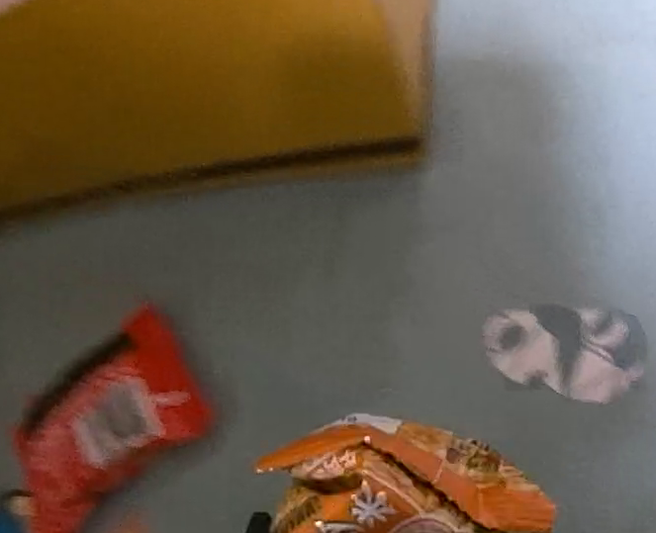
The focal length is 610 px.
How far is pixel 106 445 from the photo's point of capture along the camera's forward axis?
7.58 inches

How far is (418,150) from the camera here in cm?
22.7

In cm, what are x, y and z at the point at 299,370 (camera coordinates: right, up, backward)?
(-1.0, -3.5, -20.3)

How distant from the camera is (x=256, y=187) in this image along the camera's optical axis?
9.98 inches

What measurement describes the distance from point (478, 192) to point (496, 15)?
108 millimetres

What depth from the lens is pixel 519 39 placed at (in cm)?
25.1

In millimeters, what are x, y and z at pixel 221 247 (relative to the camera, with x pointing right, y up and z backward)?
(-43, 8, -243)

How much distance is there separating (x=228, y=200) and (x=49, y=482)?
5.25 inches

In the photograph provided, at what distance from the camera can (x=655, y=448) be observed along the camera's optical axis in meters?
0.15

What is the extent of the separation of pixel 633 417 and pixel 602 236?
0.209ft

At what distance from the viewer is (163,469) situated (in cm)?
20.0

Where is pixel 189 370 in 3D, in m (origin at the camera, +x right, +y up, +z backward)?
(-0.051, -0.037, -0.218)

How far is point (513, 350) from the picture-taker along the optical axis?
7.18 inches

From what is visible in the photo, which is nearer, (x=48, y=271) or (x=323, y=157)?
(x=323, y=157)

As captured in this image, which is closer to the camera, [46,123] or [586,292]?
[586,292]

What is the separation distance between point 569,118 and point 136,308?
188mm

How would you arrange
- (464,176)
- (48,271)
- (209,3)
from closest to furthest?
(209,3) → (464,176) → (48,271)

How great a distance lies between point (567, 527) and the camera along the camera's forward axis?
0.488 ft

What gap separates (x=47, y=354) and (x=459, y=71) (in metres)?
0.22

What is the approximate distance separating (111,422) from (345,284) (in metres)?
0.10

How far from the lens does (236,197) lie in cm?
25.5

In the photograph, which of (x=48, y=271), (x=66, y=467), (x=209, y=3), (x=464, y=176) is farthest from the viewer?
(x=48, y=271)
